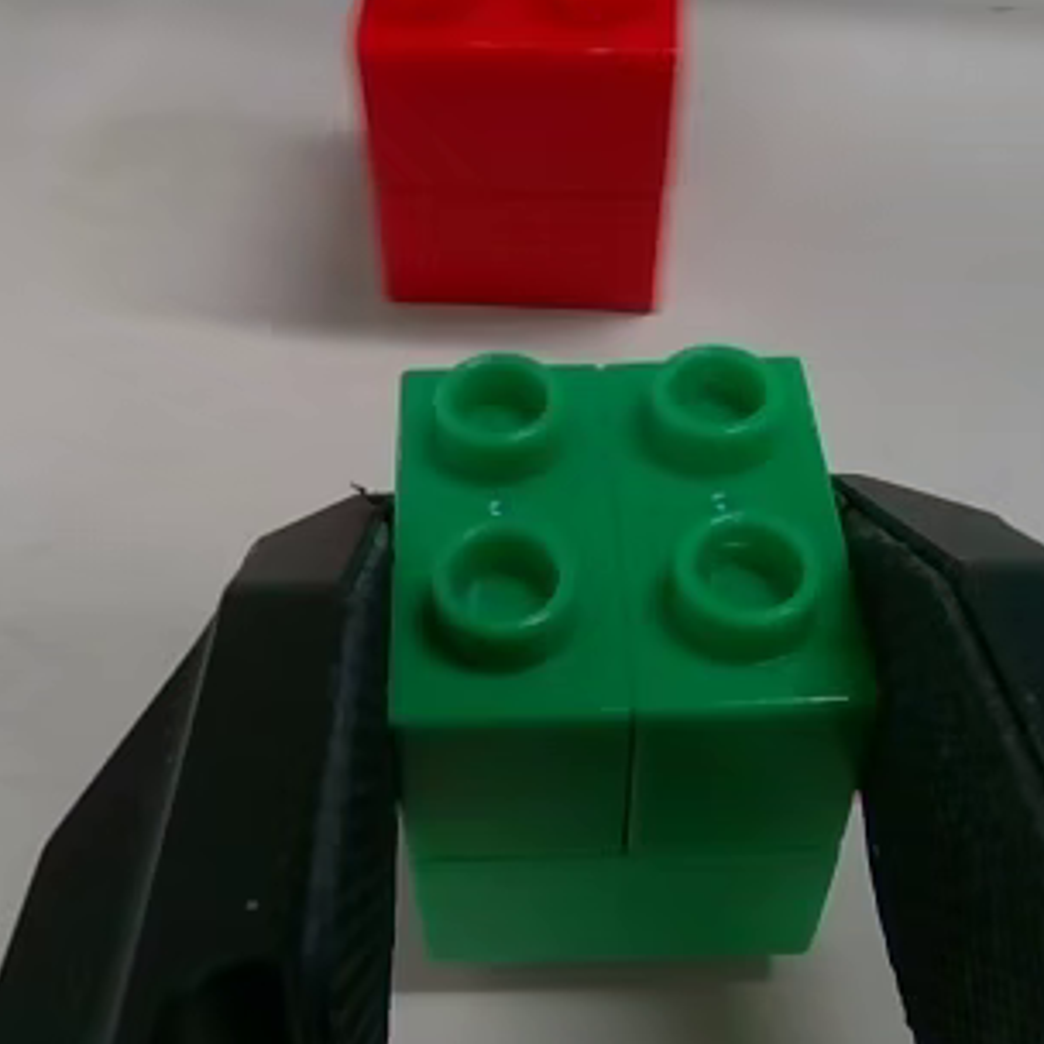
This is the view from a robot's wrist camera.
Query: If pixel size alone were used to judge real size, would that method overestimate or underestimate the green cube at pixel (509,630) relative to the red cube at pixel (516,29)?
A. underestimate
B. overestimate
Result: B.
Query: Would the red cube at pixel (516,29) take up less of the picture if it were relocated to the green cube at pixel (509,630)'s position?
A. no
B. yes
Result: A.
